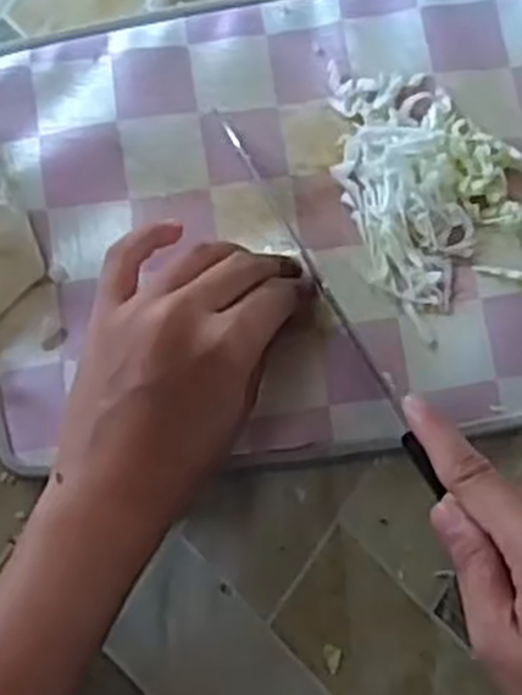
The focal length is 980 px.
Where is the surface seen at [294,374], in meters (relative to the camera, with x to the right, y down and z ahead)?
(0.014, 0.012, 0.414)

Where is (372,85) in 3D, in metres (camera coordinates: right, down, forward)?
(0.050, -0.115, 0.448)

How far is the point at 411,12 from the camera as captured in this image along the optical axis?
46.5 centimetres

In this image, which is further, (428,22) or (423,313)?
(428,22)

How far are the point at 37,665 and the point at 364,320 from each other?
0.194 metres

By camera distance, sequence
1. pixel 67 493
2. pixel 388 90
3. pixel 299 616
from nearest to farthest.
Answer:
pixel 67 493, pixel 299 616, pixel 388 90

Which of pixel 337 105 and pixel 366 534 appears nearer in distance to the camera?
pixel 366 534

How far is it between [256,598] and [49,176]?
0.206m

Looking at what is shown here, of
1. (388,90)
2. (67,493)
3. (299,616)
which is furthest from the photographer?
(388,90)

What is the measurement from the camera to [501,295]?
0.417m

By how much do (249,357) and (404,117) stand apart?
14.8cm

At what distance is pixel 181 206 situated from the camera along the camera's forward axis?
44.5 centimetres

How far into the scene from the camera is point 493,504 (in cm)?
33.2

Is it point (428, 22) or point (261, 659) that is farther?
point (428, 22)

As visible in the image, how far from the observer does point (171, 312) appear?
357 mm

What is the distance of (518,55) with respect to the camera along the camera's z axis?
17.86 inches

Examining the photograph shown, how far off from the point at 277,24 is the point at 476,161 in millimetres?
118

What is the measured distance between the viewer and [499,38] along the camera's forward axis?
0.458m

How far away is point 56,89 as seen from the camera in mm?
463

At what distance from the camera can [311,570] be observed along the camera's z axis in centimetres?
40.0

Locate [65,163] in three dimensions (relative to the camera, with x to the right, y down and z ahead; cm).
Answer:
(-8.6, -8.0, 45.0)

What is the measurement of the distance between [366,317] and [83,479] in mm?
143

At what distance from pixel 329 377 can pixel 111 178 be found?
5.25 inches
